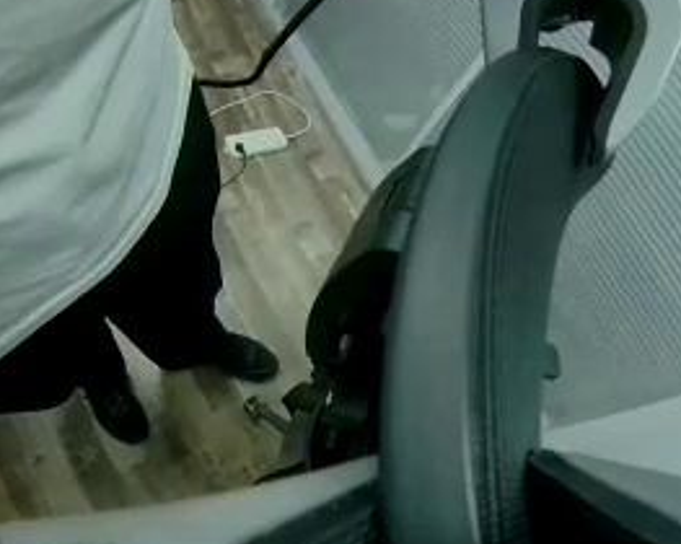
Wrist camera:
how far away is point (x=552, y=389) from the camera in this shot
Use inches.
about 49.7 in
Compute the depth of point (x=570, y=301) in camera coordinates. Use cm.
about 108.3 cm
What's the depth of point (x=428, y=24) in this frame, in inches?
about 45.4 in
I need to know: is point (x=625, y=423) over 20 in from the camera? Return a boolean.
true
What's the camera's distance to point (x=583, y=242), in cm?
about 98.1 cm
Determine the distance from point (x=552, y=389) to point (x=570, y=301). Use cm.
about 39.6 cm
